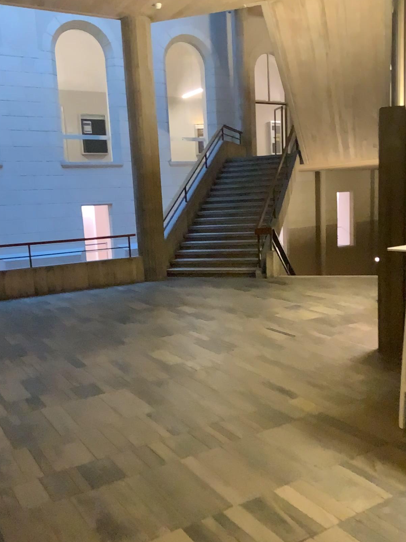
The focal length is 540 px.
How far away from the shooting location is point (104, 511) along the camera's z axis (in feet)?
8.77

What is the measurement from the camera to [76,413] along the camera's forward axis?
394 centimetres

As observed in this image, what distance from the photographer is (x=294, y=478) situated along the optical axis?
2.91 metres

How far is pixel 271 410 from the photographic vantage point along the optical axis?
384cm

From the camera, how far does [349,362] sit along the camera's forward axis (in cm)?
479

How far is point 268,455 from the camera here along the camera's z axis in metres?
3.17

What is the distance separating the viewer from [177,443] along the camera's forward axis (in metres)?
3.39

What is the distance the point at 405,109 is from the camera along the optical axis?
13.7 feet

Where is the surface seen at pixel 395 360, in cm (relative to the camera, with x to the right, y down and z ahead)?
(171, 79, 473)

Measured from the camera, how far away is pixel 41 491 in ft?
9.48

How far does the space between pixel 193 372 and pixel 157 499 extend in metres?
1.99

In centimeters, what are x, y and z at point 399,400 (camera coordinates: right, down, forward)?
(128, 84, 346)

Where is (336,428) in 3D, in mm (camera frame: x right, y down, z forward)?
(881, 1034, 3498)
